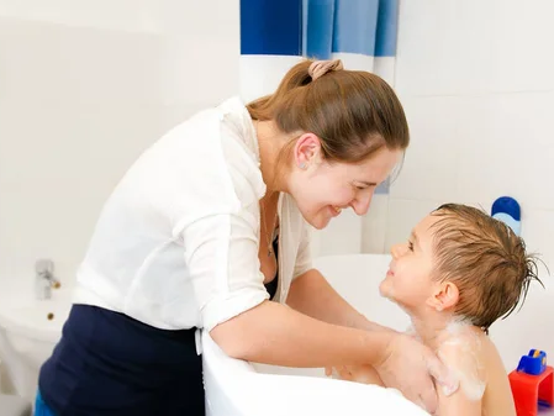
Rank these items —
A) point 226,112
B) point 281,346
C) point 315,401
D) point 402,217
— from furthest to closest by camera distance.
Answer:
point 402,217
point 226,112
point 281,346
point 315,401

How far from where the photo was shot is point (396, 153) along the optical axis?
1.00 metres

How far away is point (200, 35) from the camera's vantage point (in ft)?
7.29

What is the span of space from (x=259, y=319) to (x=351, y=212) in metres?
1.05

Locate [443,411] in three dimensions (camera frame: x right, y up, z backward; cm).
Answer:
(25, -31, -91)

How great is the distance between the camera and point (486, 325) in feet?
3.46

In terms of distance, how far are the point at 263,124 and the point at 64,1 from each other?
135 centimetres

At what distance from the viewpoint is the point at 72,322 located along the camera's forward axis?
107cm

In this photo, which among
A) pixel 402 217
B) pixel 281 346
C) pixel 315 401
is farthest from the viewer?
pixel 402 217

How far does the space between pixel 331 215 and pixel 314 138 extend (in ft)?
0.56

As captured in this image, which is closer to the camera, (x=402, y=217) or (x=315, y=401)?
(x=315, y=401)

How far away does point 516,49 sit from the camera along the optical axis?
5.13ft

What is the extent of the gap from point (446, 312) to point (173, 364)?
0.49 meters

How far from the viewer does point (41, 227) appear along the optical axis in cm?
207

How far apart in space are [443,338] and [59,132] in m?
1.51

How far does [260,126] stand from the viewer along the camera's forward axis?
3.40 ft

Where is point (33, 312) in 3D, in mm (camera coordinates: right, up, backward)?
(-773, -334, -1987)

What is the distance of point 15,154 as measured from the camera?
2003mm

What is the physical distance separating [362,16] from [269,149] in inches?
33.3

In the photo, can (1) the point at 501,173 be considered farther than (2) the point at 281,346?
Yes

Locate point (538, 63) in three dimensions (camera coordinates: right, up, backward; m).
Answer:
(0.67, 0.37, -1.52)

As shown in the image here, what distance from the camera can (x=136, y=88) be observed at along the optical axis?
2.19 m

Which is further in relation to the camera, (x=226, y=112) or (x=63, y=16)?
(x=63, y=16)
